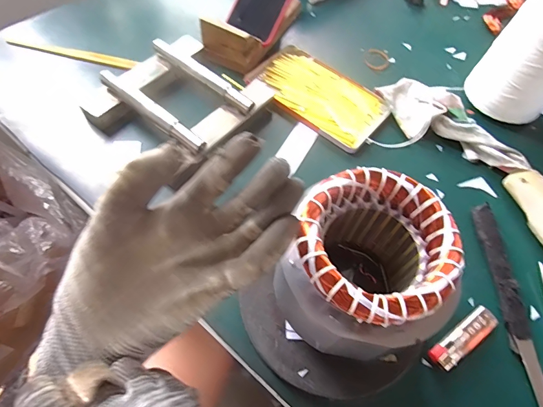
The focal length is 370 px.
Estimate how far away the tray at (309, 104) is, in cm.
55.3
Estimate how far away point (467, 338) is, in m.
0.385
